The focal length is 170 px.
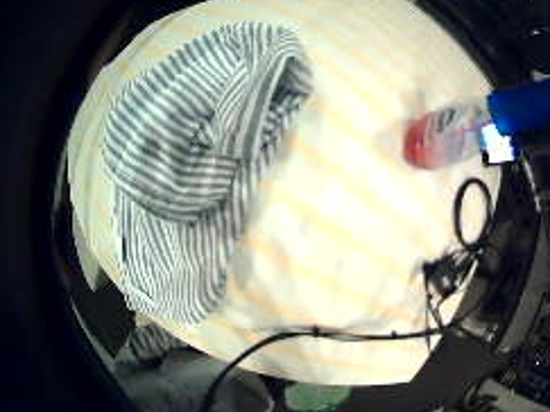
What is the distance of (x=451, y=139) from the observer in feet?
0.37

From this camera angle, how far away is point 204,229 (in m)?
0.22

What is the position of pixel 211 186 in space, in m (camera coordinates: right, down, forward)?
(-0.081, -0.024, 0.218)

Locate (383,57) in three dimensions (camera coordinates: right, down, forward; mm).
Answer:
(177, -283, 205)

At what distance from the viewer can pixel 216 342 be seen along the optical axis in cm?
22.7

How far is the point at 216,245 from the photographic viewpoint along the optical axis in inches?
8.78

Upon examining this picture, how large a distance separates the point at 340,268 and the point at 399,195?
13.9cm

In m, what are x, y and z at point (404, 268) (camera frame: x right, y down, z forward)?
(0.197, 0.102, 0.209)

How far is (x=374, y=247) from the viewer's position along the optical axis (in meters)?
0.21

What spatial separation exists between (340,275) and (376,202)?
11.5cm

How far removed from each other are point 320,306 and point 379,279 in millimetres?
98

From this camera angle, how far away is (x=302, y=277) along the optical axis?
21.8cm

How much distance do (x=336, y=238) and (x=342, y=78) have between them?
24.7 centimetres

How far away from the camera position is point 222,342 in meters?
0.23

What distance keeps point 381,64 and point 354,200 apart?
0.26m

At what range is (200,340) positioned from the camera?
0.23 m

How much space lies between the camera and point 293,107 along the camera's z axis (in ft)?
0.68

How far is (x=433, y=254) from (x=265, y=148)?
12.73 inches
